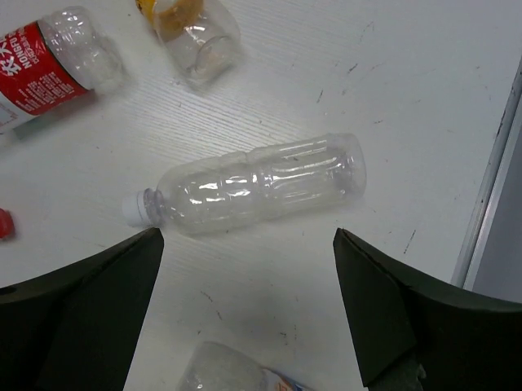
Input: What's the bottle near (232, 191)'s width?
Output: 7.3 cm
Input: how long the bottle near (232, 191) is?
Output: 23.2 cm
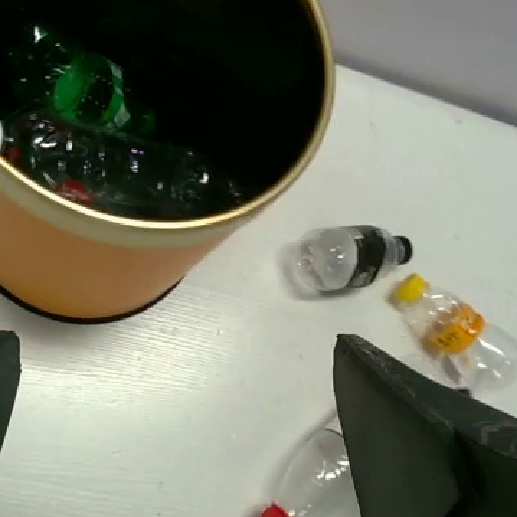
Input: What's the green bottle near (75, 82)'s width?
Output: 5.6 cm
